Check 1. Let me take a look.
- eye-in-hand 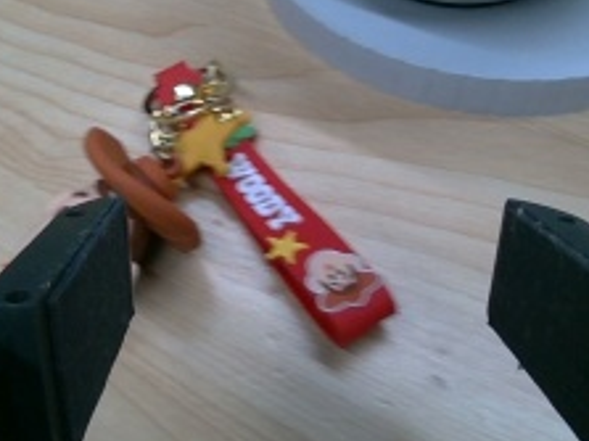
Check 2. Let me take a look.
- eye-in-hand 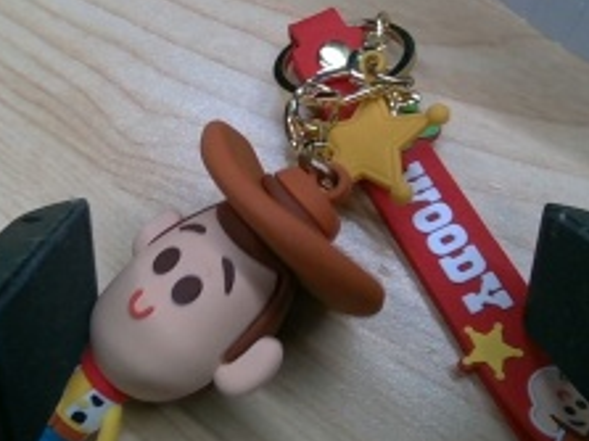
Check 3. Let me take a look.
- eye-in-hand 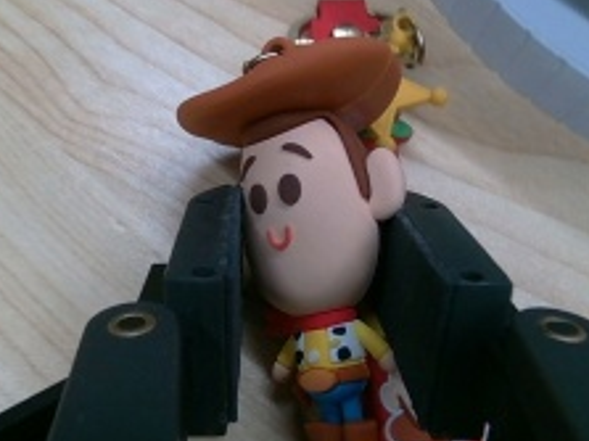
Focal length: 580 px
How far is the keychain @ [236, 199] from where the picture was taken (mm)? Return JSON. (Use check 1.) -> {"answer_mm": 161}
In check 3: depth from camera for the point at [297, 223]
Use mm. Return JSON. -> {"answer_mm": 89}
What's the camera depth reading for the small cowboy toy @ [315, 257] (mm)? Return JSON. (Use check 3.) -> {"answer_mm": 88}
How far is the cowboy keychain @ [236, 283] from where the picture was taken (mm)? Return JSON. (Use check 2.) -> {"answer_mm": 92}
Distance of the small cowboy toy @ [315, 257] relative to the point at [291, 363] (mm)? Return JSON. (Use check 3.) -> {"answer_mm": 16}
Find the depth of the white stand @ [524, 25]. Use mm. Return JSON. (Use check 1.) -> {"answer_mm": 187}
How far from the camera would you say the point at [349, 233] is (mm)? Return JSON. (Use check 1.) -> {"answer_mm": 161}
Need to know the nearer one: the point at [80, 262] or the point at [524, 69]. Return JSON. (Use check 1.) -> {"answer": "point at [80, 262]"}
